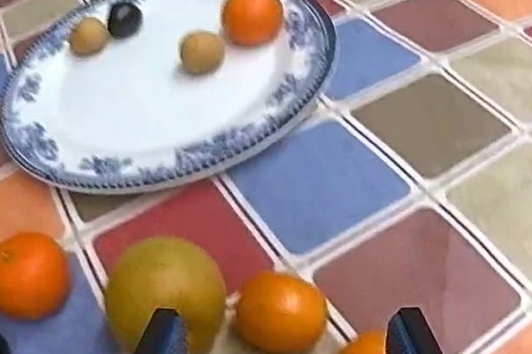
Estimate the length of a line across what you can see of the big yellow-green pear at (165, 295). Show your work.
Actual size ≈ 4.5 cm
Opposite edges: (103, 288), (226, 303)
Apparent size = sqrt((226 - 103)^2 + (303 - 288)^2) = 124 px
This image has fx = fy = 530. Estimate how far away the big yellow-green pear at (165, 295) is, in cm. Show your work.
Depth = focal length * actual size / apparent size = 530 * 4.5 / 124 = 19.2 cm
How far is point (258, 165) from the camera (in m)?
0.268
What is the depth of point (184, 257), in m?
0.186
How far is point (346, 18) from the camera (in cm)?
34.9
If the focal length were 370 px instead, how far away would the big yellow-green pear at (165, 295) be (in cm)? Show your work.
Depth = focal length * actual size / apparent size = 370 * 4.5 / 124 = 13.4 cm
